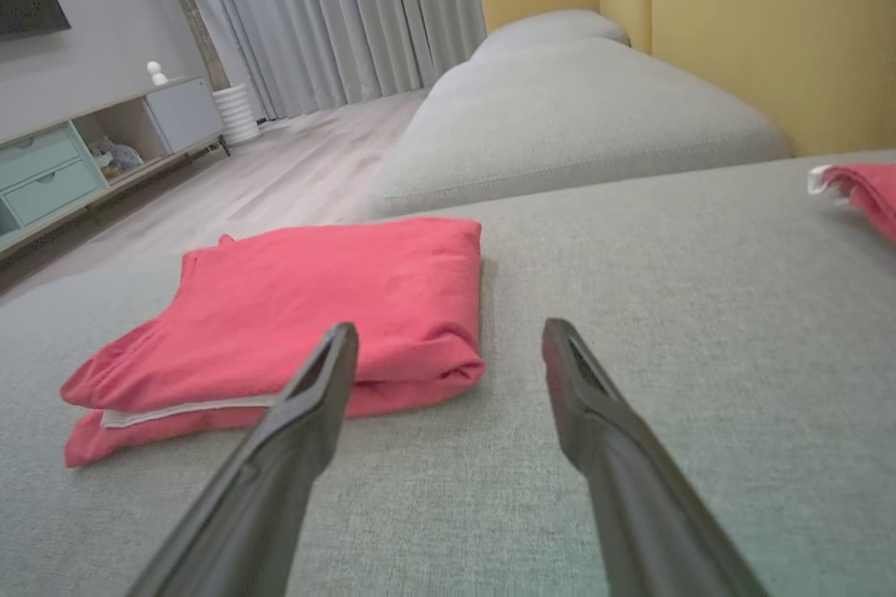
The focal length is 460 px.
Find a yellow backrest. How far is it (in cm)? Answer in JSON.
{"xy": [859, 25], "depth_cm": 43.6}
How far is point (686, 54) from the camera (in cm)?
98.9
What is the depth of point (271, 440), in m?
0.07
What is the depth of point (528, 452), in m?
0.18
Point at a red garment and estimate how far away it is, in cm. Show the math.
Pixel: (383, 277)
Edge pixels: (85, 362), (478, 295)
Span in pixels = √((478 - 85)² + (362 - 295)²) = 399 px
True span ≈ 20.5 cm
Distance from the camera = focal length × true span / span in pixels = 460 × 20.5 / 399 = 23.6 cm
